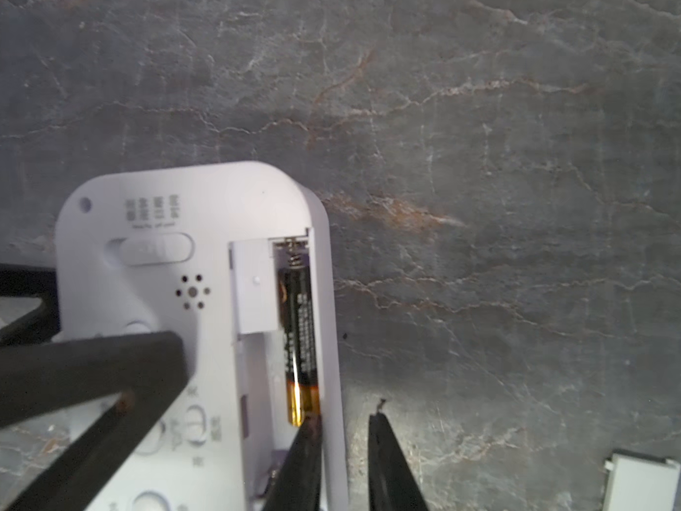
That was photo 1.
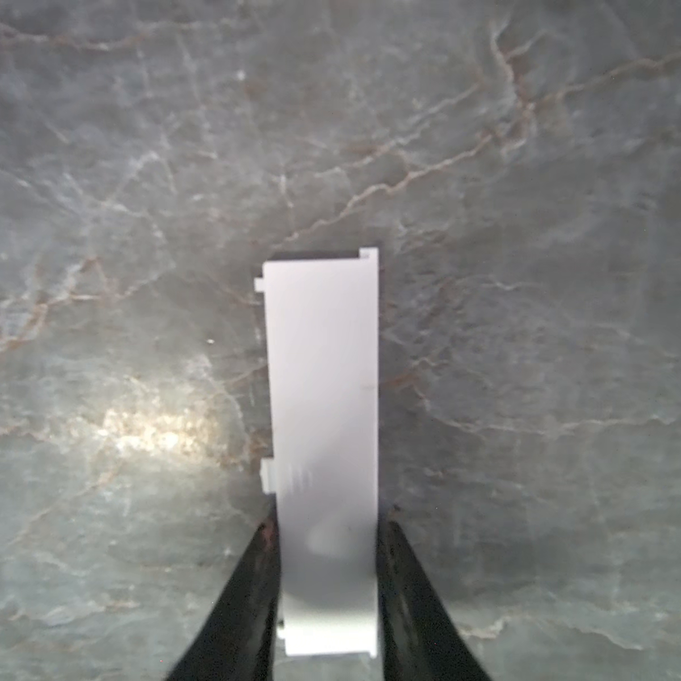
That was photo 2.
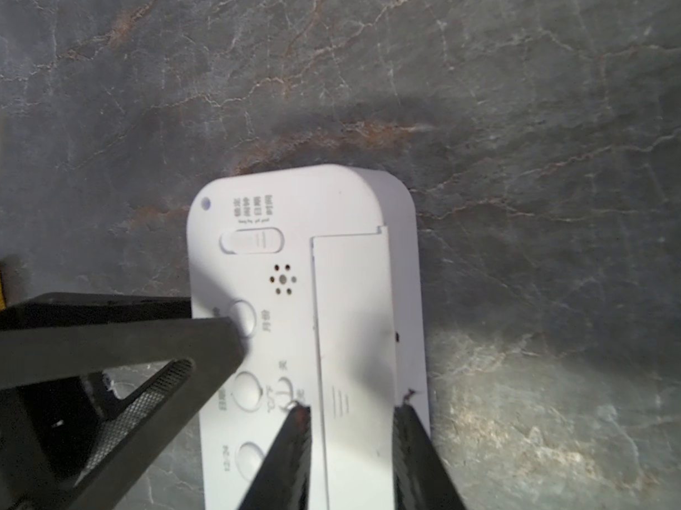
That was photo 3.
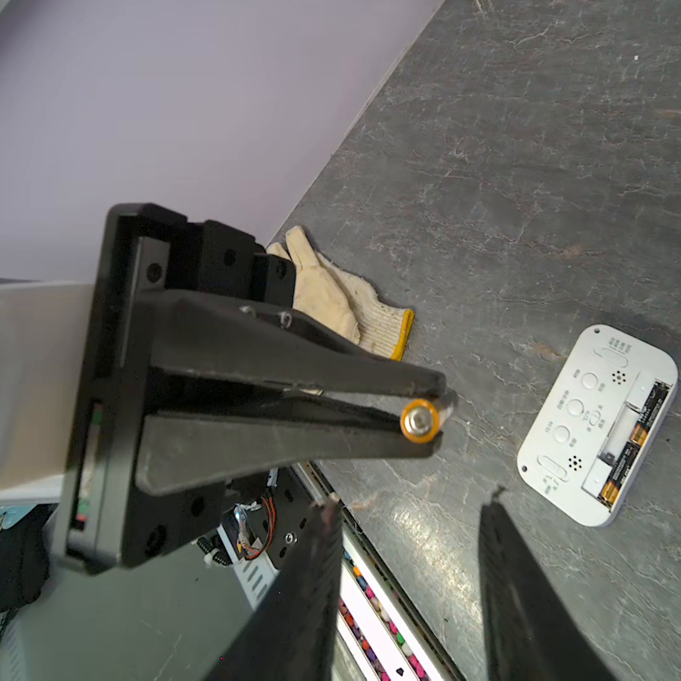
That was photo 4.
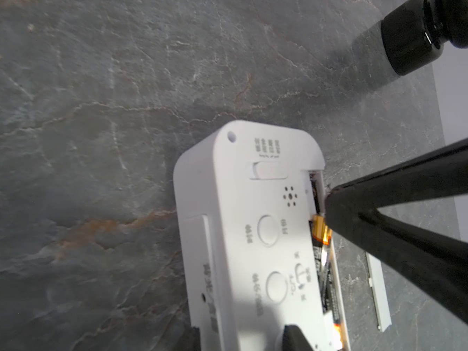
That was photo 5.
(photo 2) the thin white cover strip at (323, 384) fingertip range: 4.1 centimeters
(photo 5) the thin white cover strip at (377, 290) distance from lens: 24.2 centimeters
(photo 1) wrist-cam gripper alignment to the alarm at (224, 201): 3.2 centimeters to the left, 5.9 centimeters up
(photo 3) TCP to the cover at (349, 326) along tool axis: 2.3 centimeters
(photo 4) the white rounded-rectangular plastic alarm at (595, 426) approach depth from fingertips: 18.9 centimeters
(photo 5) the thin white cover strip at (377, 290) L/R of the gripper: Right
